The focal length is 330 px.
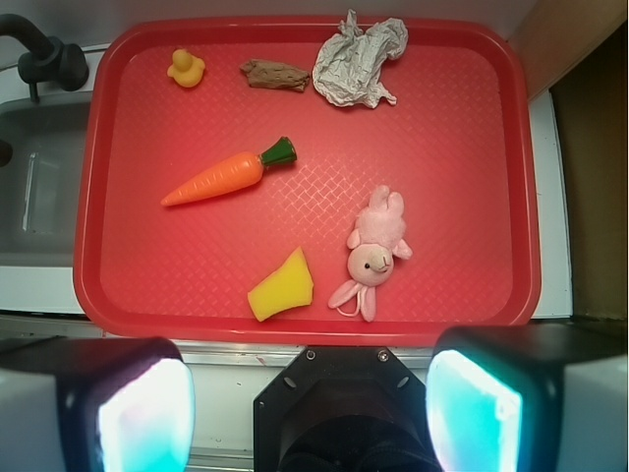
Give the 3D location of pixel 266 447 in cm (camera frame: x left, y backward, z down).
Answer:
(2.6, -25.4, 16.7)

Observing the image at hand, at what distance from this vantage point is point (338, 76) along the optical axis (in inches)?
11.69

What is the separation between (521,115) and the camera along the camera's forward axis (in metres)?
0.28

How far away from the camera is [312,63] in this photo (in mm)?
307

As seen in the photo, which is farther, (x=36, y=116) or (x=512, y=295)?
(x=36, y=116)

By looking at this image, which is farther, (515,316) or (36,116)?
(36,116)

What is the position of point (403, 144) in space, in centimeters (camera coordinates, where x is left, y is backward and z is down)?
(-9.6, -29.6, -8.9)

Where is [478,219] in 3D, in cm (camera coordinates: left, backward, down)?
(-16.1, -28.6, -1.9)

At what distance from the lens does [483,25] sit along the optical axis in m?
0.30

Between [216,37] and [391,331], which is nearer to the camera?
[391,331]

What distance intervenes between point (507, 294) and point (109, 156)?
0.39m

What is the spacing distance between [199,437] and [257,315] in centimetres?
13.0

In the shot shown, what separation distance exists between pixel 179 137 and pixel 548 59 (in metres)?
0.34

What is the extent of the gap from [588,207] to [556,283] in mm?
73

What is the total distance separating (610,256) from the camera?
0.24 metres

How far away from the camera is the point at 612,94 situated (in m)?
0.23

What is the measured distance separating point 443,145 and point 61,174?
1.226 feet

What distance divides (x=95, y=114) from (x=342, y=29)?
0.816 ft

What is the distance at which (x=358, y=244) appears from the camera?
0.874 ft

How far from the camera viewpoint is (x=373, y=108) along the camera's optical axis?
300mm

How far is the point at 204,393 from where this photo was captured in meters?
0.28
